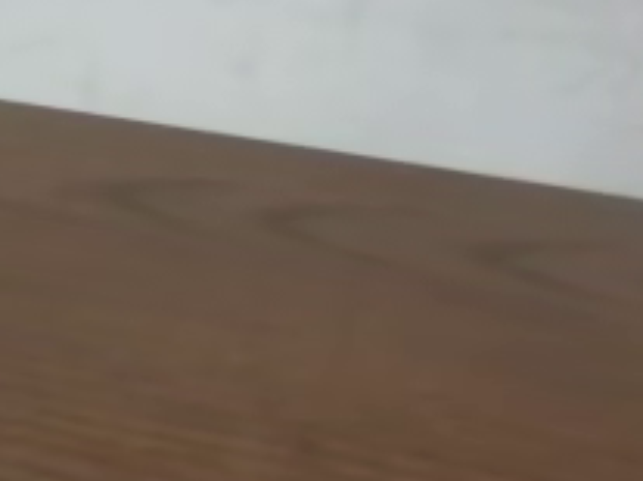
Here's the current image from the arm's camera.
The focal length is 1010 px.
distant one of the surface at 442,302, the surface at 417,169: The surface at 417,169.
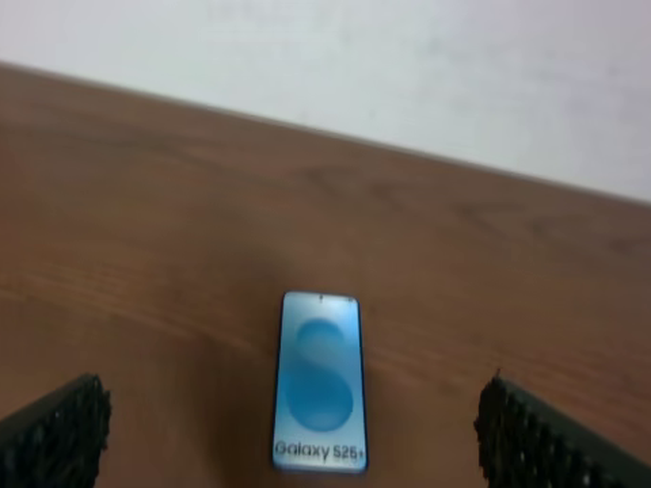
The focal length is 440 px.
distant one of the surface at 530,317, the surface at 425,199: The surface at 425,199.
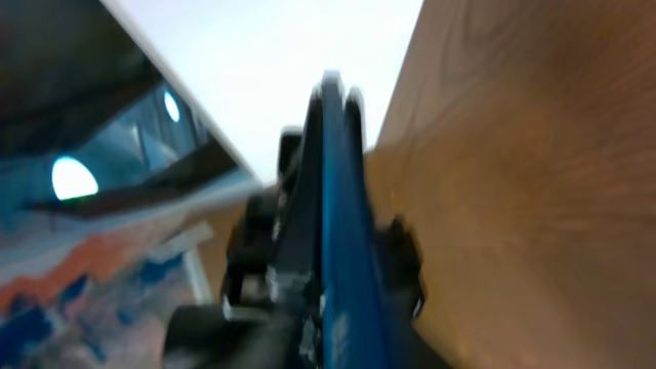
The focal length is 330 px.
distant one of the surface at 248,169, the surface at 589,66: The surface at 248,169.
